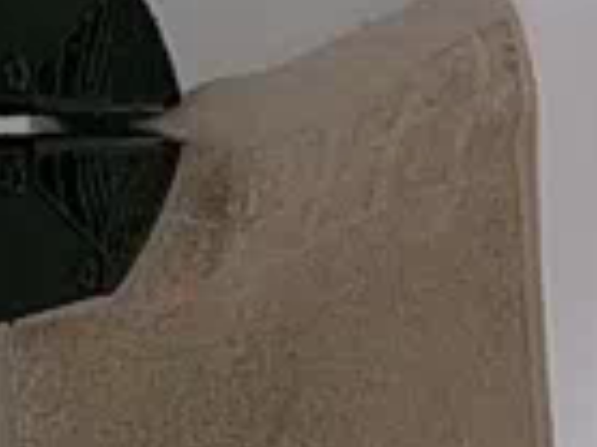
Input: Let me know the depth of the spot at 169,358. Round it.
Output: 28 cm
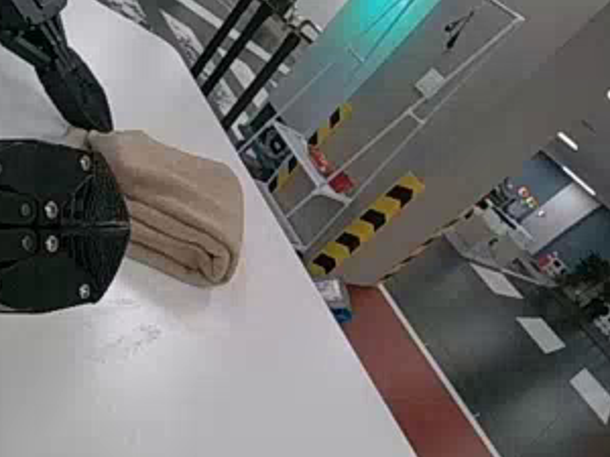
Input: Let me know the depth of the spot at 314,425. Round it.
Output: 42 cm
